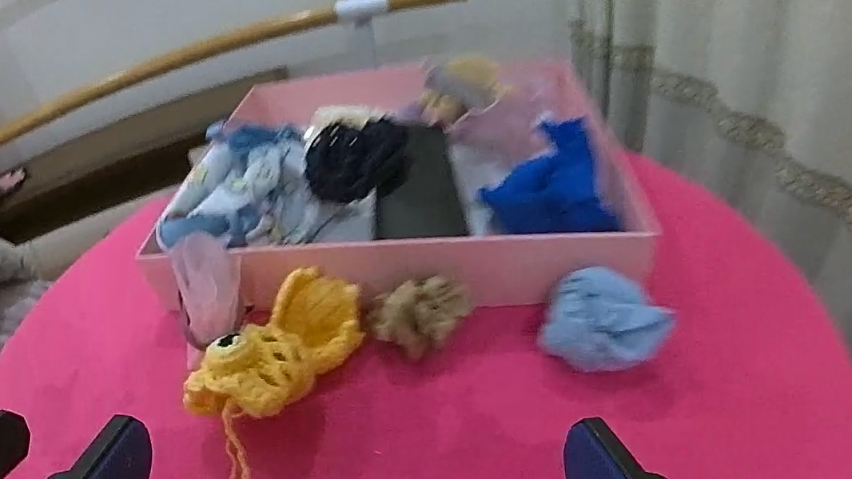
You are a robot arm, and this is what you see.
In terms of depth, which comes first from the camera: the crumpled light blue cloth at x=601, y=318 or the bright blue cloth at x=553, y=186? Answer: The crumpled light blue cloth.
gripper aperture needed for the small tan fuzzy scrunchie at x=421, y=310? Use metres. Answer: ~0.050 metres.
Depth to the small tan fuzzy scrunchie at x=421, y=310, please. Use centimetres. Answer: ~23.6 centimetres.
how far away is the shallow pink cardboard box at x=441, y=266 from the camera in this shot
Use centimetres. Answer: ~24.5 centimetres.
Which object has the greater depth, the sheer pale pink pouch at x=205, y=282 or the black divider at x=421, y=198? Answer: The black divider.
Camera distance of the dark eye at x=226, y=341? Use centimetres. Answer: ~21.1 centimetres.
